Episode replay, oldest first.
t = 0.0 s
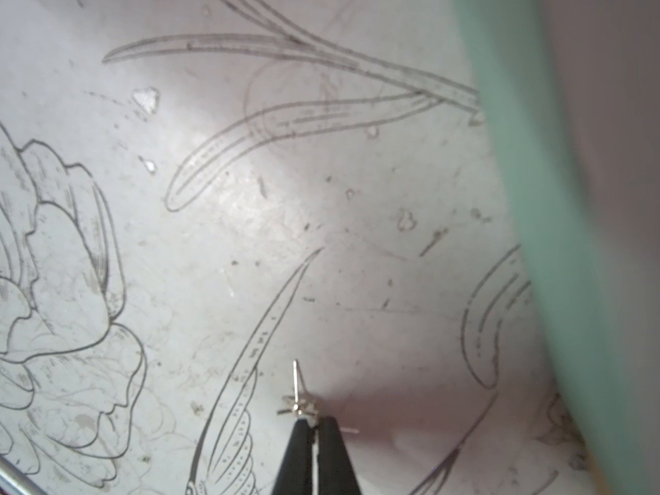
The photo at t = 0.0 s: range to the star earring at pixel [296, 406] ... 100 millimeters.
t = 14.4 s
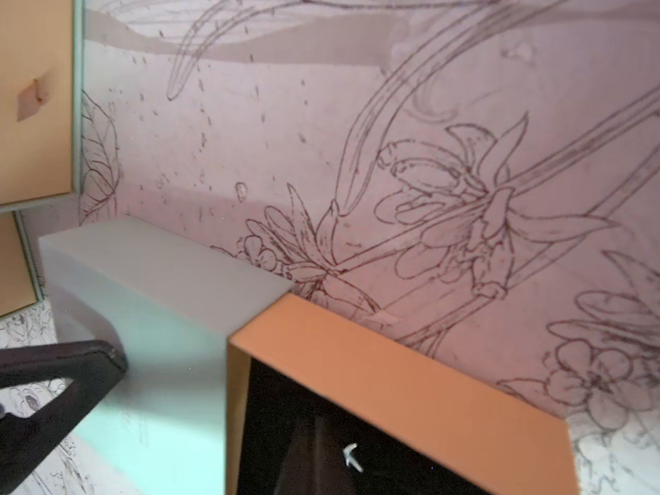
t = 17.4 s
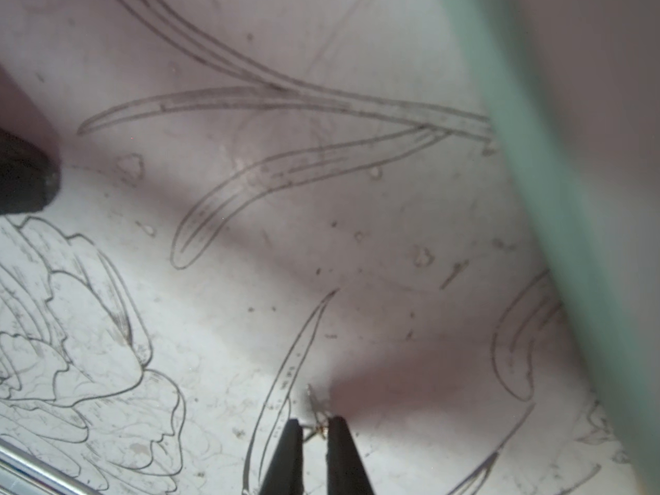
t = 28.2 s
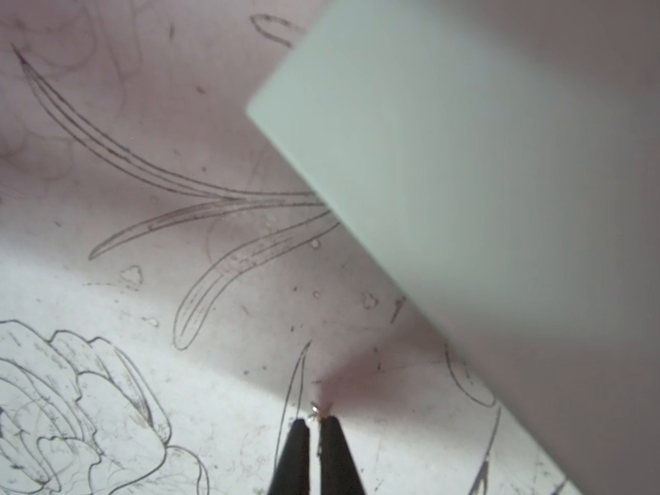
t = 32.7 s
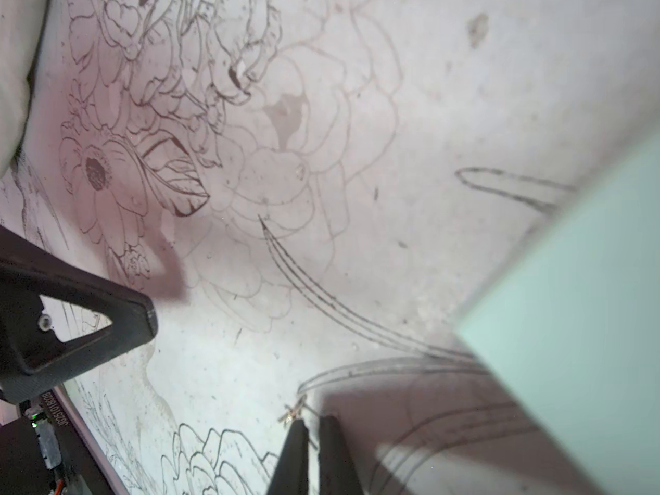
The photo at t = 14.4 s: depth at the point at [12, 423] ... 131 millimeters.
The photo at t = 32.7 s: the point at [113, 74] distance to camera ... 138 millimeters.
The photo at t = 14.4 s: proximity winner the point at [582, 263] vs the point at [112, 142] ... The point at [582, 263].
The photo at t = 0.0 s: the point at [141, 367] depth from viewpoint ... 107 millimeters.
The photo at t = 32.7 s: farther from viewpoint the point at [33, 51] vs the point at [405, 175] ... The point at [33, 51].
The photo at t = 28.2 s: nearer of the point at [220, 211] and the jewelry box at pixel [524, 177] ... The jewelry box at pixel [524, 177].
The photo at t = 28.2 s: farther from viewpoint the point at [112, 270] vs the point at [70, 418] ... The point at [70, 418].
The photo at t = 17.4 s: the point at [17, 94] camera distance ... 71 millimeters.
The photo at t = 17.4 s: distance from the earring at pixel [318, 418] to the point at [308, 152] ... 72 millimeters.
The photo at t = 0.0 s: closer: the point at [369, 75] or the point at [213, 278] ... The point at [369, 75].
